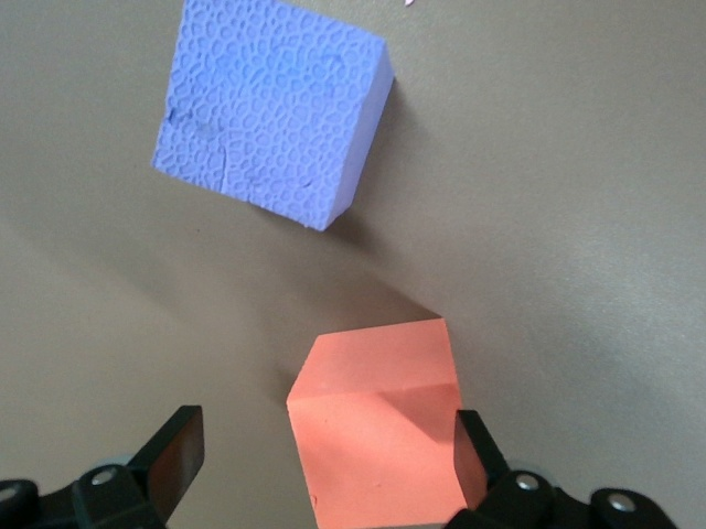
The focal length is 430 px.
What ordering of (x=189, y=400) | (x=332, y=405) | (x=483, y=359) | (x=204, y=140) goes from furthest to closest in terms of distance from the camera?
(x=189, y=400), (x=483, y=359), (x=332, y=405), (x=204, y=140)

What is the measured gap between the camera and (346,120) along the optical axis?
0.126 metres

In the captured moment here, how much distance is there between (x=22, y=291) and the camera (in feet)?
0.746

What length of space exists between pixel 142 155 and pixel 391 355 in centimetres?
14.8

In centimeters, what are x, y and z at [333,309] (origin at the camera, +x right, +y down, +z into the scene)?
(-1.1, 1.9, 20.9)

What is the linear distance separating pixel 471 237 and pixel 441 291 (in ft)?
0.094

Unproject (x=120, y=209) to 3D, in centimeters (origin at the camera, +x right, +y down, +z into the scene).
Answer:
(-11.6, -2.9, 20.9)

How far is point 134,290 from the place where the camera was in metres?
0.219

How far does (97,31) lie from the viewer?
189 millimetres

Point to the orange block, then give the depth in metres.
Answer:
[381,431], 0.155 metres

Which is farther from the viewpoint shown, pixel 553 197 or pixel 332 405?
pixel 553 197

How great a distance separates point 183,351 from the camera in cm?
22.5

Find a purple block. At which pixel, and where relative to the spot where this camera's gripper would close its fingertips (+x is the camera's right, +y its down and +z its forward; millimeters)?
(269, 109), offset (-16, -110, -36)

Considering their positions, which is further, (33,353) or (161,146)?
(33,353)

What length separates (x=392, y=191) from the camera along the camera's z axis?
192mm

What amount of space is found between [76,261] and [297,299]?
118mm

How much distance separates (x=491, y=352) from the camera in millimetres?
204

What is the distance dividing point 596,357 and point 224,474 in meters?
0.207

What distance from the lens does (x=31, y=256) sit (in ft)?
0.727
